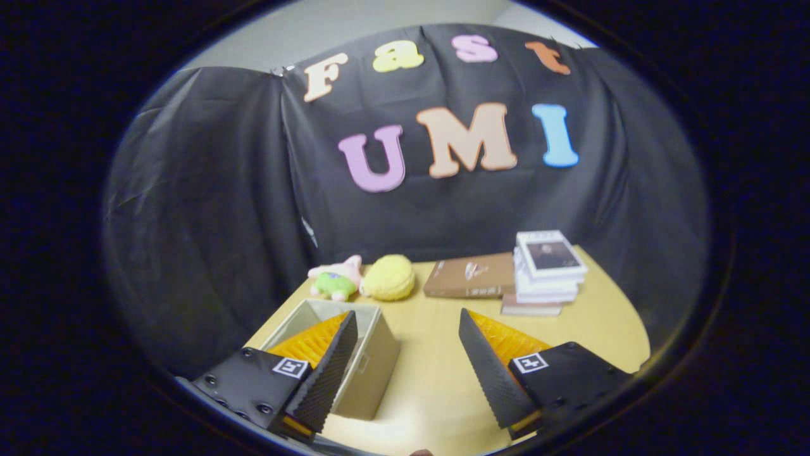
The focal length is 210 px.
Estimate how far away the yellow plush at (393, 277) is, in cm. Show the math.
True size ≈ 15.9 cm
Opposite edges: (363, 277), (414, 277)
Size in the image = 414 - 363 = 51 px
Depth = focal length * true size / size in the image = 210 * 15.9 / 51 = 65.5 cm
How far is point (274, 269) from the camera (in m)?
0.846
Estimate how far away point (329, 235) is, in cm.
111.0
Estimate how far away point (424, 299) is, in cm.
62.6
